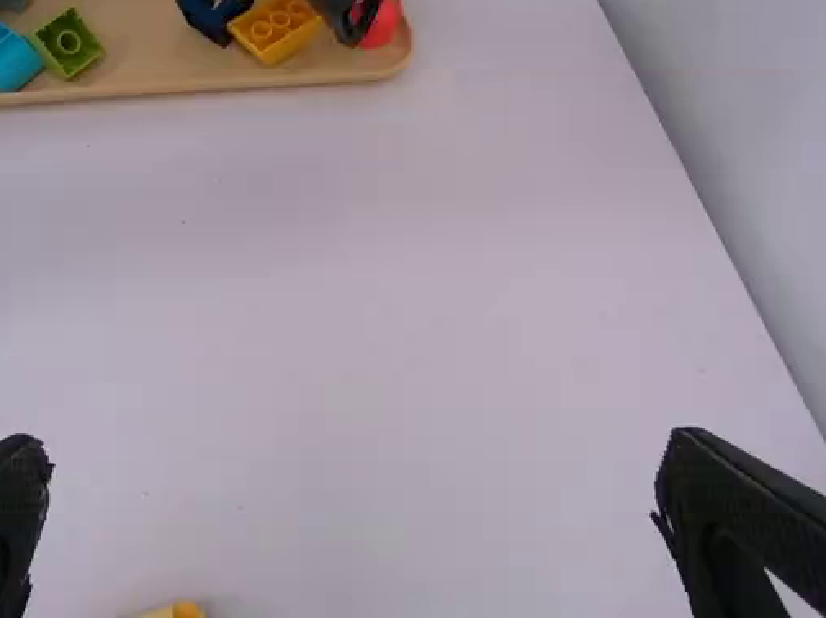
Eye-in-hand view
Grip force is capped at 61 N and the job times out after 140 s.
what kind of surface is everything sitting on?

A plain, pale white or lilac-tinted tabletop.

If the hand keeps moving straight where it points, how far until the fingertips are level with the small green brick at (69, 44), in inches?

13.0

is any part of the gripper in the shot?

Yes, dark fingers at the edges.

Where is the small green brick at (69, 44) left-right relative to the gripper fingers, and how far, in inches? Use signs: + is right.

-6.9

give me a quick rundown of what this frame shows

A mostly empty pale tabletop with a light wooden tray of colourful toy bricks at the top left, a yellowish object cut off at the bottom, and dark gripper fingers on both sides.

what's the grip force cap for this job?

61 N

